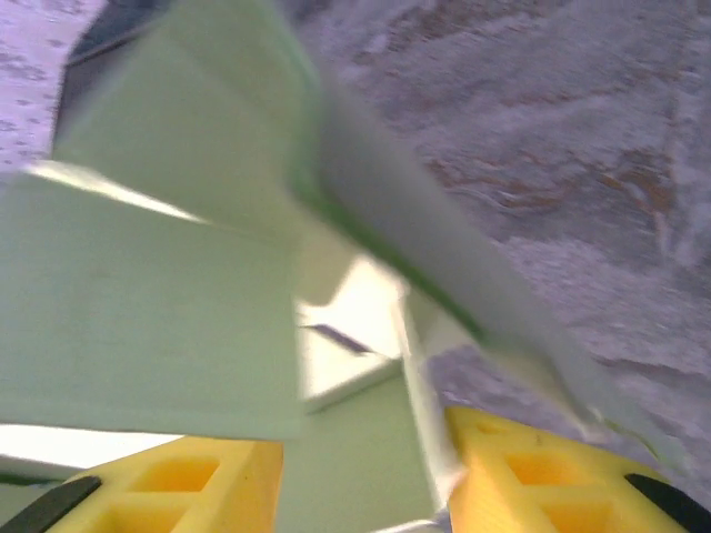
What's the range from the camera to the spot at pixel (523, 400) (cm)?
Roughly 19.9 cm
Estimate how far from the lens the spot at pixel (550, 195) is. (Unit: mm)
Roughly 201 mm
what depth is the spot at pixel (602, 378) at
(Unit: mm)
Roughly 179 mm
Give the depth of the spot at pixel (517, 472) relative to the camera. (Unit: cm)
Roughly 7.0 cm
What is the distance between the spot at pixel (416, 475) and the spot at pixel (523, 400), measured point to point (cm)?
Roughly 10.0 cm
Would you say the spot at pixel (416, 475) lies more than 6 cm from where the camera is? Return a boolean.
True
